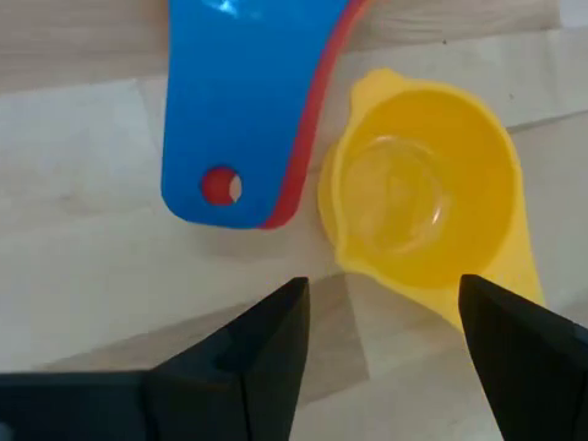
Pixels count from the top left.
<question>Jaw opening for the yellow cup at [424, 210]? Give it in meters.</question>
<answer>0.08 meters</answer>
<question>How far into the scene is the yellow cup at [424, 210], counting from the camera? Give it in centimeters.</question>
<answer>17 centimeters</answer>
